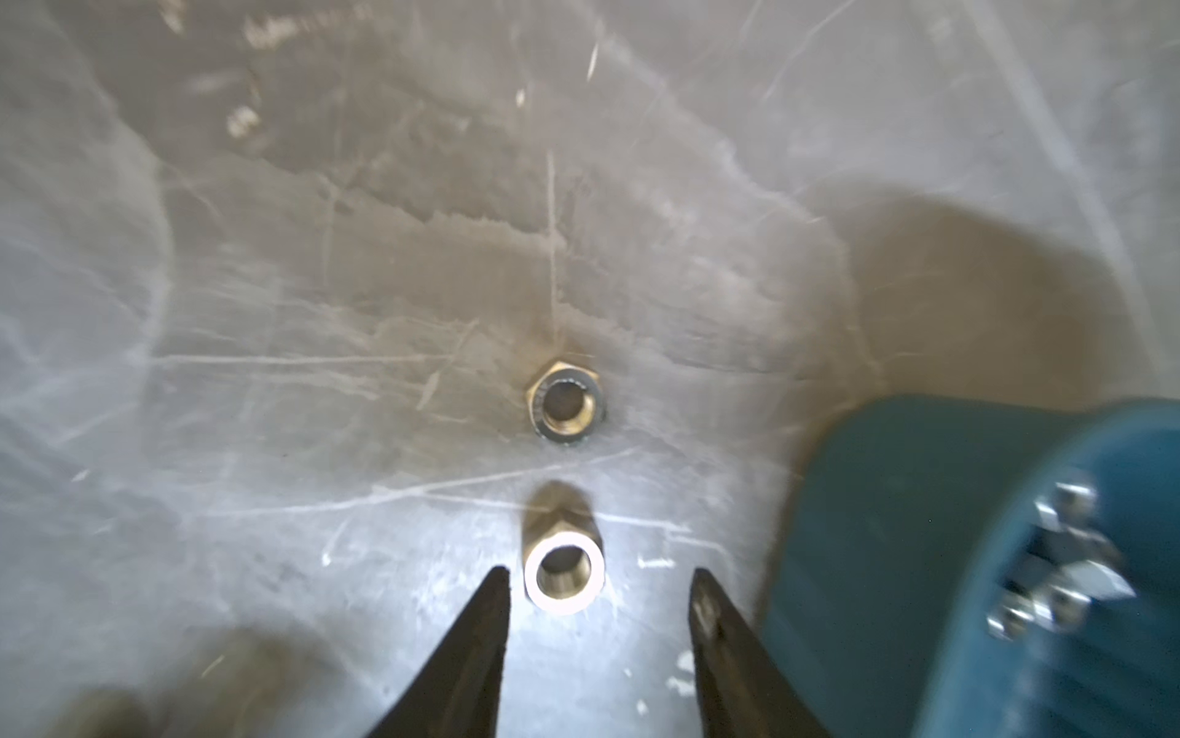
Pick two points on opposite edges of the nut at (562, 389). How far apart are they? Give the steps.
Physical span ≈ 2.3 cm
Edges: (555, 360), (575, 442)
Span in the image = √((575 - 555)² + (442 - 360)²) = 84 px
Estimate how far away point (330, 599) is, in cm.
11.9
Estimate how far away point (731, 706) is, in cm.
6.3
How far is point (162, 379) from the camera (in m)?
0.104
